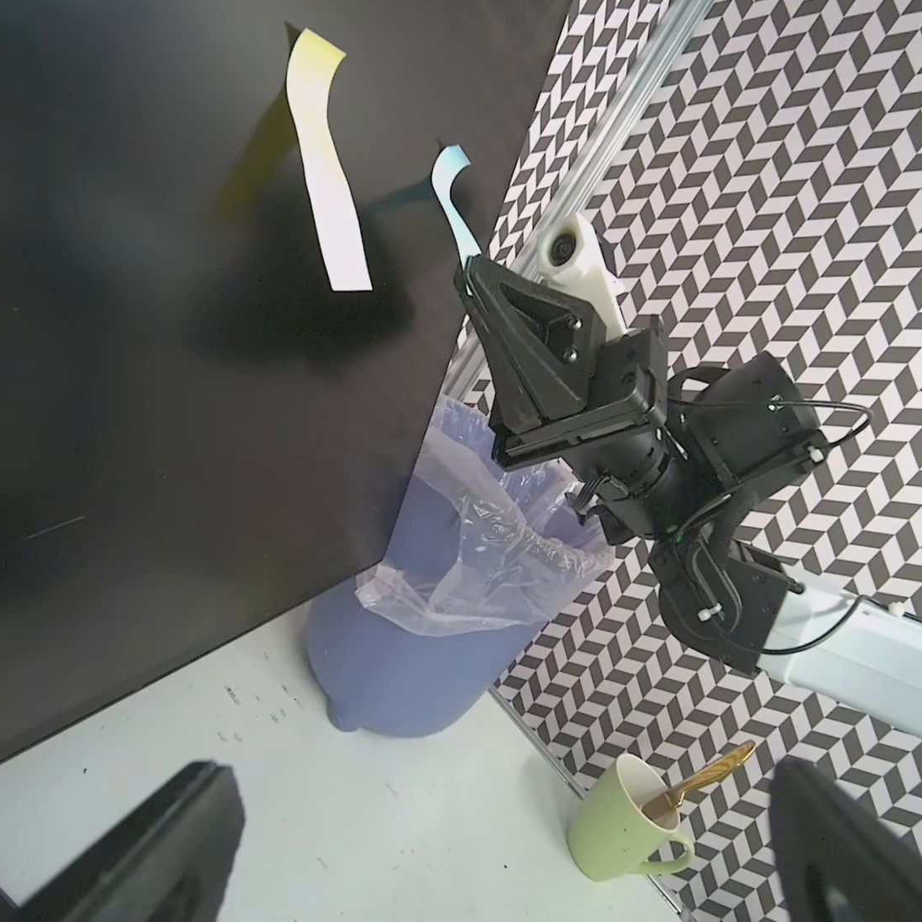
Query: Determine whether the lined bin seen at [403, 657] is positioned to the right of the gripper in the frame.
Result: No.
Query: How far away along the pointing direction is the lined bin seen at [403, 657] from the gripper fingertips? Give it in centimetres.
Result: Approximately 30.5 cm.
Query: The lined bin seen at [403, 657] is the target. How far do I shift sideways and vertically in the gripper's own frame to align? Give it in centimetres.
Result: 5.2 cm to the left, 29.0 cm down.
